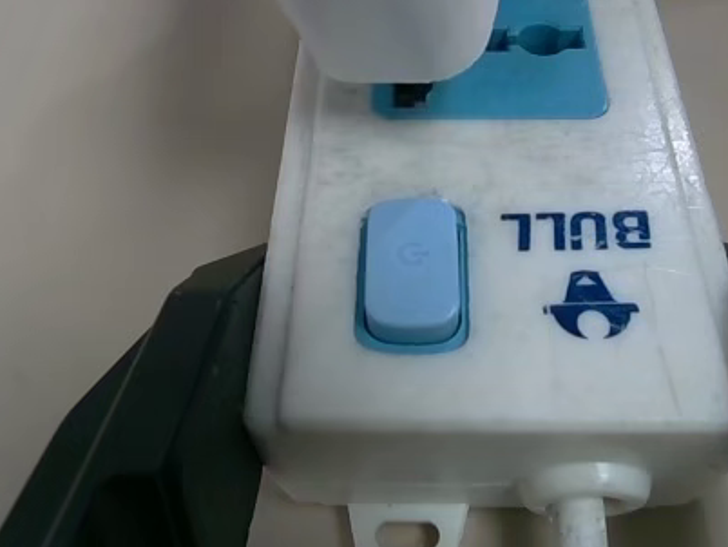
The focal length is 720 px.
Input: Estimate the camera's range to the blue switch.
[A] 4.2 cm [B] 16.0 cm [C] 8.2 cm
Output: [C]
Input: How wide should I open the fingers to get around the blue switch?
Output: 1.3 cm
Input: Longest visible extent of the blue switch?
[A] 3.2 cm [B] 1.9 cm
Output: [B]
